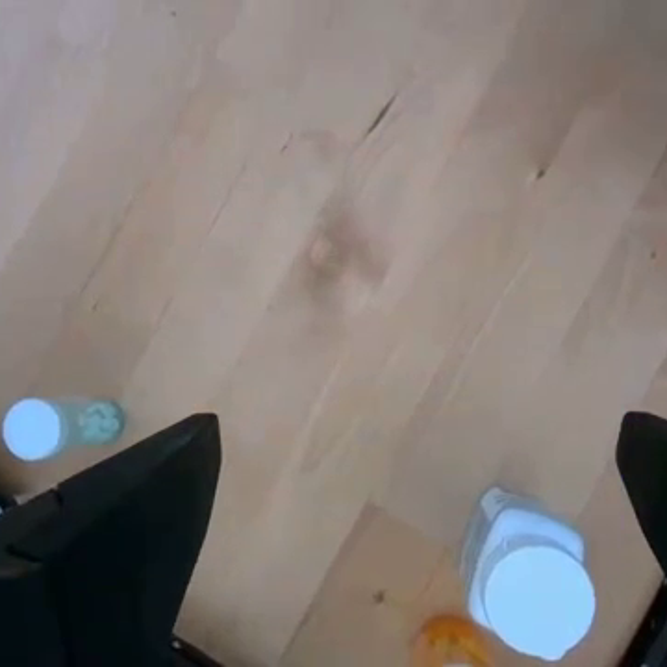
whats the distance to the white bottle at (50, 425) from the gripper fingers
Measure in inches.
8.1 inches.
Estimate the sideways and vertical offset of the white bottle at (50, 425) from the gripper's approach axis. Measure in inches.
5.6 inches to the left / 2.6 inches down.
